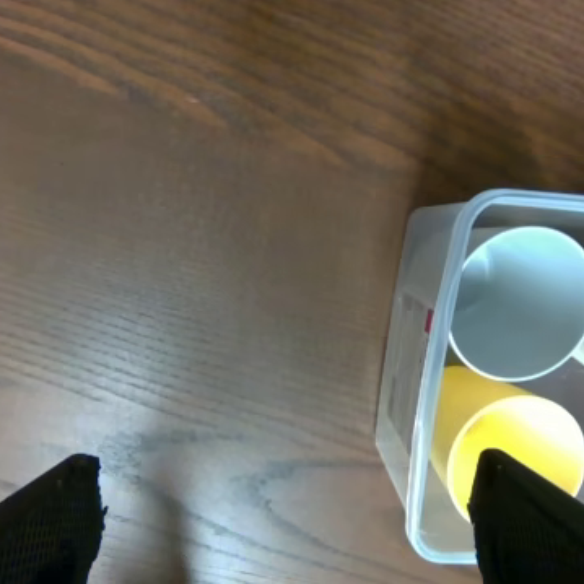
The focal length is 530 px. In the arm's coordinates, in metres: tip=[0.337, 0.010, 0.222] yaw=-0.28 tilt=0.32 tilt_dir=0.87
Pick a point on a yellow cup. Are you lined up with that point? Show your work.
Yellow cup: at (493, 415)
Where the gripper would land: (223, 283)
Offset right in the picture: about 0.136 m
Offset up in the picture: about -0.060 m
Picture right, in the arm's axes = (cos(yaw), sin(yaw)) = (cos(-0.28), sin(-0.28)) = (0.961, -0.276)
Picture up, in the arm's axes = (-sin(yaw), cos(yaw)) = (0.276, 0.961)
Move = offset right * picture right + offset up * picture up = 0.136 * (0.961, -0.276) + (-0.060) * (0.276, 0.961) = (0.114, -0.095) m
New position = tip + move = (0.337, 0.010) + (0.114, -0.095) = (0.451, -0.085) m
Length of the move = sqrt(0.114^2 + (-0.095)^2) = 0.148 m
Lined up (within 0.02 m)? 0.148 >= 0.02, so no
